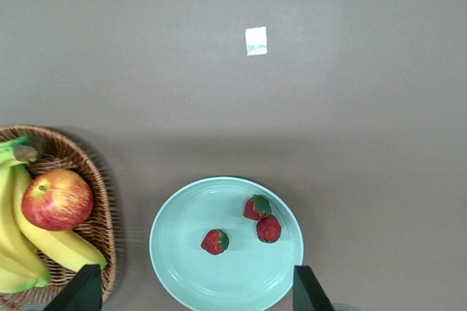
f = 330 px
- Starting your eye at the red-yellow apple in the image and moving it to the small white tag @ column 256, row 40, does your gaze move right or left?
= right
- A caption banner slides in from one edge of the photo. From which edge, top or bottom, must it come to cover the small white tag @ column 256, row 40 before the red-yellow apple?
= top
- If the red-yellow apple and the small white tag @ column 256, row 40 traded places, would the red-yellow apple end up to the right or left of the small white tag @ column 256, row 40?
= right
